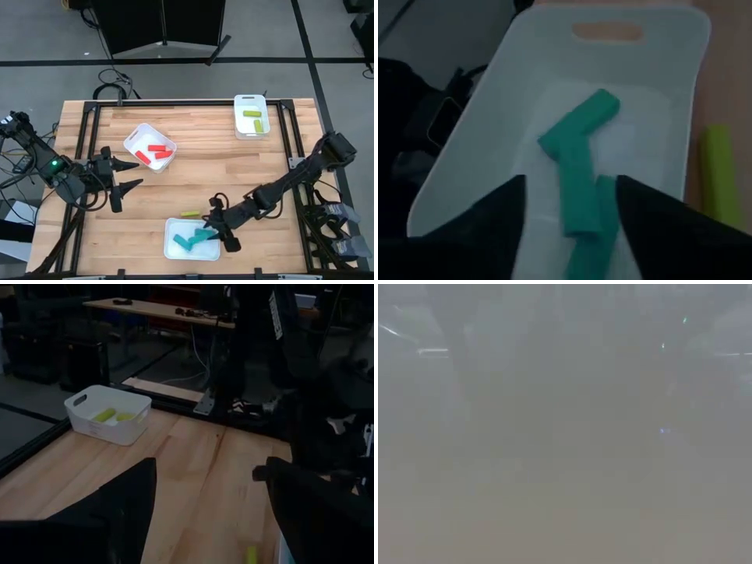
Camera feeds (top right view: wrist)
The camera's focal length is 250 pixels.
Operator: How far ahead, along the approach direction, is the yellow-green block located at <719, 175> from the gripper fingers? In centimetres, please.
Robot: 5.5
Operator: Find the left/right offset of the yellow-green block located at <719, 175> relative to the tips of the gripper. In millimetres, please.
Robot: 105 to the right
